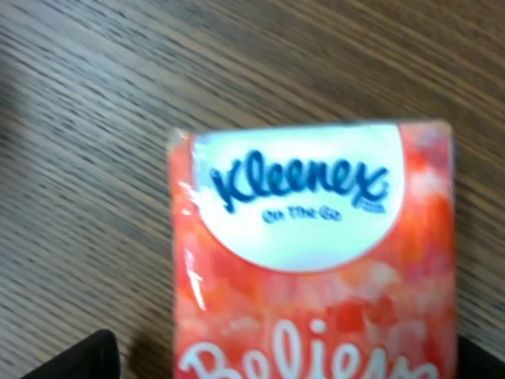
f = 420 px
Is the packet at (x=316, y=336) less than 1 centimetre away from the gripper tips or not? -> Nope.
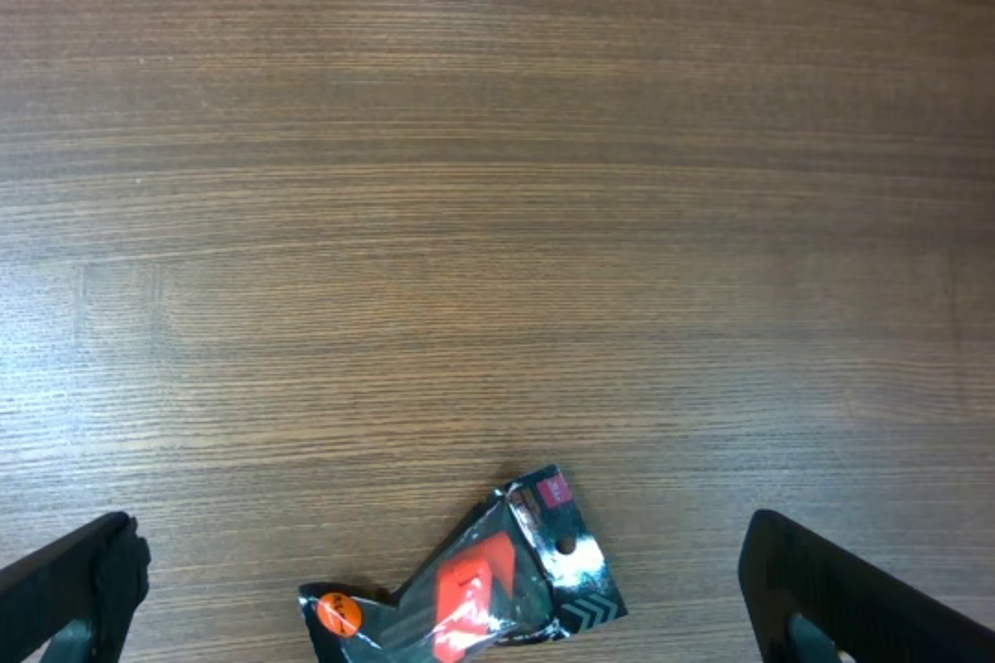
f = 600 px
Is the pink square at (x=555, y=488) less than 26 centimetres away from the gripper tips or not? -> Yep.
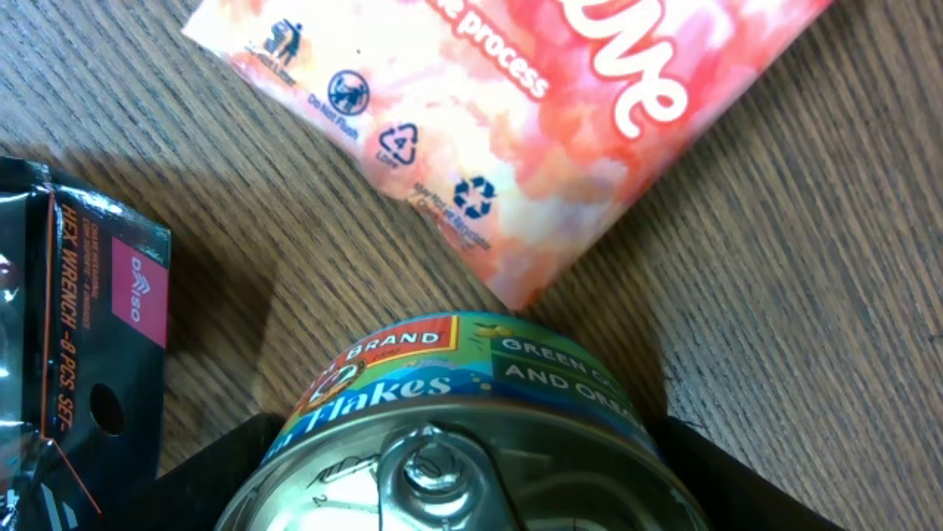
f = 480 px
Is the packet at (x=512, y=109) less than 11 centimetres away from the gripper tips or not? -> Yep.
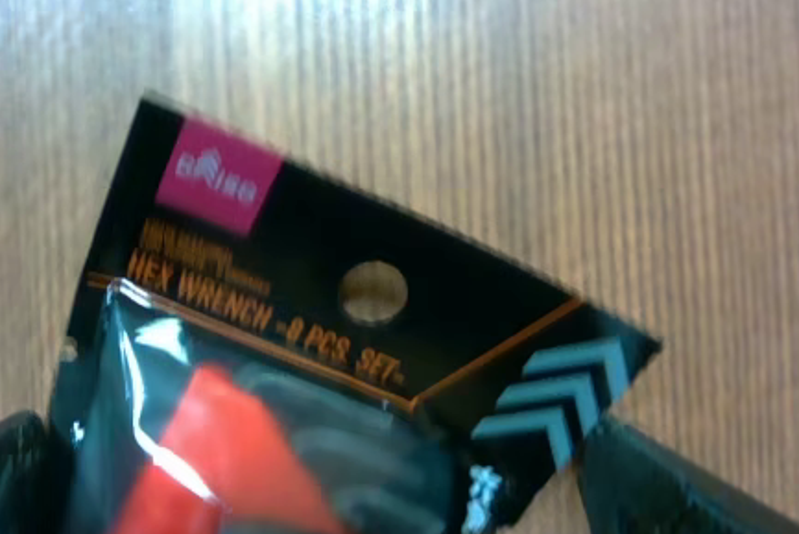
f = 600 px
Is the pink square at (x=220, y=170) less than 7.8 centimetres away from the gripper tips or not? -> Yep.
